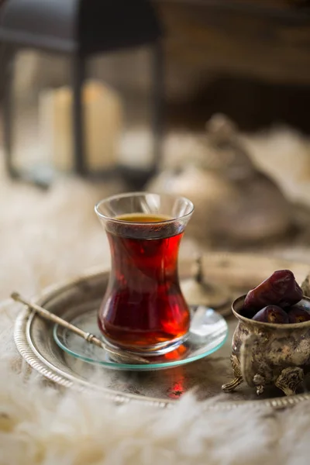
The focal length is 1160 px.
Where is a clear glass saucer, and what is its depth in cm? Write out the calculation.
Location: (184, 353)
Opposite edges: (56, 342), (225, 339)
Size in the image = √((225 - 56)² + (342 - 339)²) = 169 px
Real size ≈ 10.5 cm
Distance = focal length × real size / size in the image = 1160 × 10.5 / 169 = 72.1 cm
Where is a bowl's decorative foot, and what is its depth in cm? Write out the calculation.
Location: (236, 374)
Opposite edges: (230, 391), (236, 357)
Size in the image = √((236 - 230)² + (391 - 357)²) = 35 px
Real size ≈ 2.0 cm
Distance = focal length × real size / size in the image = 1160 × 2.0 / 35 = 66.3 cm
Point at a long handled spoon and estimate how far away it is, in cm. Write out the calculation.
Location: (80, 332)
Opposite edges: (11, 295), (149, 362)
Size in the image = √((149 - 11)² + (362 - 295)²) = 153 px
Real size ≈ 9.4 cm
Distance = focal length × real size / size in the image = 1160 × 9.4 / 153 = 71.3 cm
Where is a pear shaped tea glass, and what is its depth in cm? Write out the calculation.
Location: (143, 271)
Opposite edges: (143, 192), (143, 352)
Size in the image = 352 - 192 = 160 px
Real size ≈ 9.8 cm
Distance = focal length × real size / size in the image = 1160 × 9.8 / 160 = 71.0 cm
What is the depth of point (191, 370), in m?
0.70
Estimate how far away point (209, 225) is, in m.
1.06
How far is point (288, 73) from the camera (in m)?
1.47
